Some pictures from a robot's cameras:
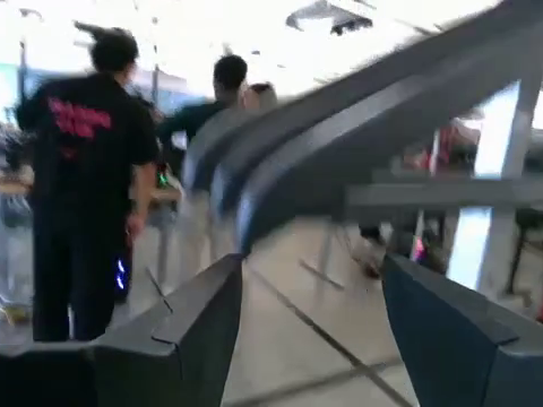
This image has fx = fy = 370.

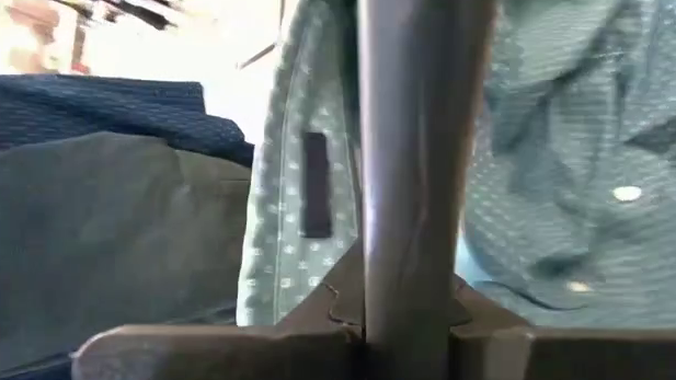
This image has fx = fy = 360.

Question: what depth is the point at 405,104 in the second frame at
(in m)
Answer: 0.05 m

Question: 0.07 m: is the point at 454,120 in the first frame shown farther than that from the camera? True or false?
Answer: true

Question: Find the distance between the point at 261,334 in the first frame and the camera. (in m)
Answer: 2.31 m

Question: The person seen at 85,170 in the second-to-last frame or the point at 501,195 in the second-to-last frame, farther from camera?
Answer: the person seen at 85,170 in the second-to-last frame

